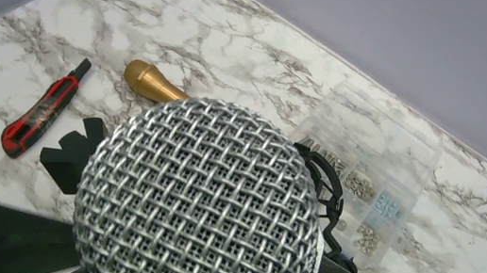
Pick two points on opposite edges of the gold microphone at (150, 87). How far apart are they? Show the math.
Actual size ≈ 4.3 cm
Edge pixels: (143, 96), (163, 75)
Apparent size = sqrt((163 - 143)^2 + (96 - 75)^2) = 29 px
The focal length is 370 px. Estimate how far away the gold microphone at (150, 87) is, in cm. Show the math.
Depth = focal length * actual size / apparent size = 370 * 4.3 / 29 = 54.9 cm
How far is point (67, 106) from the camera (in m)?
0.536
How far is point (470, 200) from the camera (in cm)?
58.2
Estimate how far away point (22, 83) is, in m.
0.541
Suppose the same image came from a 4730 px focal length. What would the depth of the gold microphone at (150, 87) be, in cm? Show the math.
Depth = focal length * actual size / apparent size = 4730 * 4.3 / 29 = 701.3 cm
